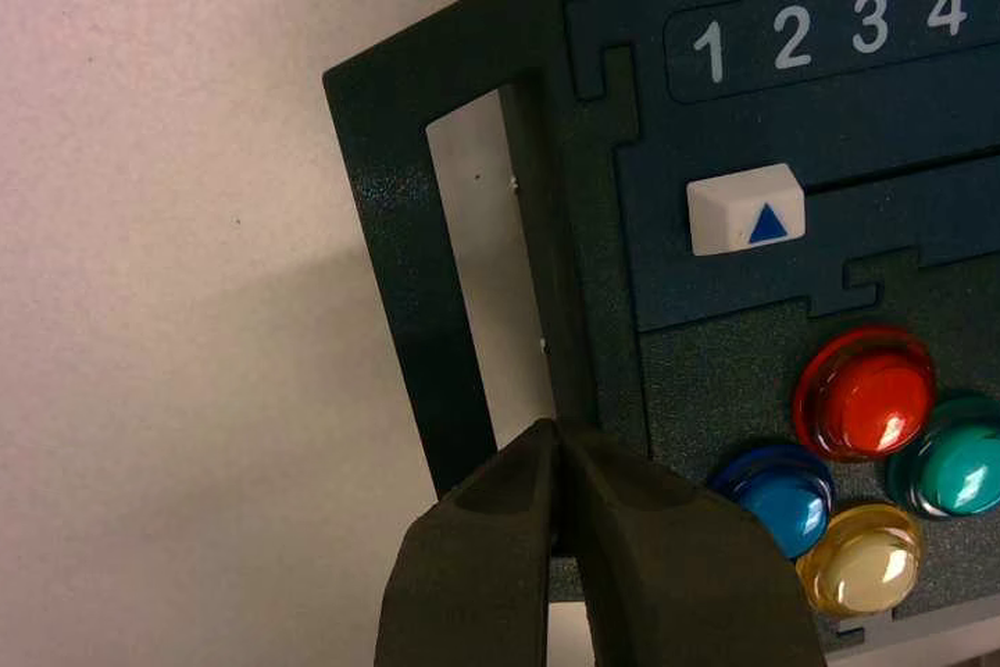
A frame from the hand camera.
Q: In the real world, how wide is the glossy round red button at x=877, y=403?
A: 3 centimeters
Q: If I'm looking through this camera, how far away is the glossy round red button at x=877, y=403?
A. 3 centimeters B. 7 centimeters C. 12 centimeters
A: C.
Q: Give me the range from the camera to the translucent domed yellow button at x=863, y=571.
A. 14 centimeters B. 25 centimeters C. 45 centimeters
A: A.
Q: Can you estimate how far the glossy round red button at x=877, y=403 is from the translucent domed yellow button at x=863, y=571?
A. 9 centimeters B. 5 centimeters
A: B.
